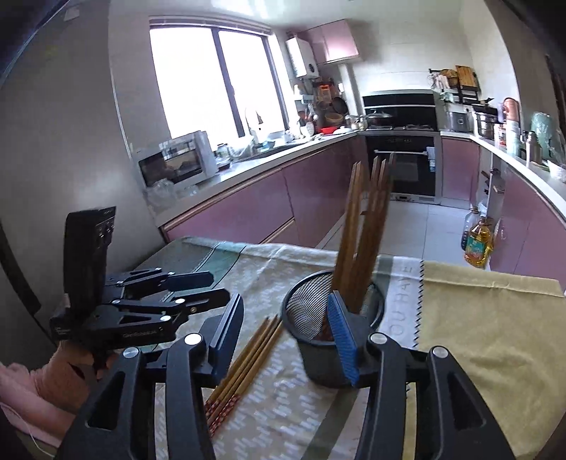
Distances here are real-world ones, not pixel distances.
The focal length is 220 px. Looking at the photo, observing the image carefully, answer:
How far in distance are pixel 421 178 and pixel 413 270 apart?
6.833 feet

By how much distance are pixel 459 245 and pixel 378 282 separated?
5.169 ft

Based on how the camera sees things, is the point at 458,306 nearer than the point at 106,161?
Yes

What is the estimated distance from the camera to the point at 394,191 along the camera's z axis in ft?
6.873

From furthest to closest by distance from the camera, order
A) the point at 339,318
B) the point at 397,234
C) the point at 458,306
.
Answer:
the point at 397,234, the point at 458,306, the point at 339,318

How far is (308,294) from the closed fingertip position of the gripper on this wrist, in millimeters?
81

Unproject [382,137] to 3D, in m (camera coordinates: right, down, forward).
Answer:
(0.990, -1.088, 1.840)

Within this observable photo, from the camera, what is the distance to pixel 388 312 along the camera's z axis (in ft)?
0.813

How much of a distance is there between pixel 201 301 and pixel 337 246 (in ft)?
5.214

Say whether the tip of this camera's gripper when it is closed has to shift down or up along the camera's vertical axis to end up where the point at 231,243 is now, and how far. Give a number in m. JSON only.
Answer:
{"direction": "up", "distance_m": 0.038}

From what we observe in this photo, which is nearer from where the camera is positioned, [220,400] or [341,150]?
[220,400]

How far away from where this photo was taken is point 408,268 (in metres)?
0.291

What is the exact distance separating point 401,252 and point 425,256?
0.629 feet

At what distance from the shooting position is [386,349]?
0.068 m

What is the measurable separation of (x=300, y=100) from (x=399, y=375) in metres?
2.499

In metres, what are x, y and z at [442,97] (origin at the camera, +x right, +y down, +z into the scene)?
(1.742, -1.624, 1.475)

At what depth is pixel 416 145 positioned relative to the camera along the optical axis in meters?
1.664

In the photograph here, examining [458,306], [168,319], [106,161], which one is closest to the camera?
[168,319]

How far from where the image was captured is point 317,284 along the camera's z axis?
0.208m

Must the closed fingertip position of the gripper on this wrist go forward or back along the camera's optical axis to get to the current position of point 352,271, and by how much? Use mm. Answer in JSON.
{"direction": "forward", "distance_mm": 53}

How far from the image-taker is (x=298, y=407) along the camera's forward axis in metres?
0.176

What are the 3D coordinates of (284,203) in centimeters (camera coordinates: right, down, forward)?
(0.4, -23.1, 120.6)

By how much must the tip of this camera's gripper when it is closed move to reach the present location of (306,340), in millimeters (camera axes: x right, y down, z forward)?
(15, 33, 17)

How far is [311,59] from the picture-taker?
71.88 inches

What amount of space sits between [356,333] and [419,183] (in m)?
2.343

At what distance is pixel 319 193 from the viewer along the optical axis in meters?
1.525

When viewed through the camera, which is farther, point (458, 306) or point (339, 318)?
point (458, 306)
